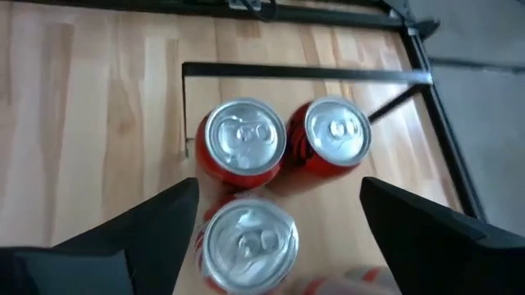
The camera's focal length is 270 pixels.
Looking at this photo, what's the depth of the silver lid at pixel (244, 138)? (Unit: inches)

roughly 6.7 inches

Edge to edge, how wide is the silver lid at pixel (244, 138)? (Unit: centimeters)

roughly 5.2 centimeters

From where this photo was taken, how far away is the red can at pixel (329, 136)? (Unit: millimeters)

roughly 190 millimeters

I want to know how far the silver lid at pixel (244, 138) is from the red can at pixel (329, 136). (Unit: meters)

roughly 0.062 meters

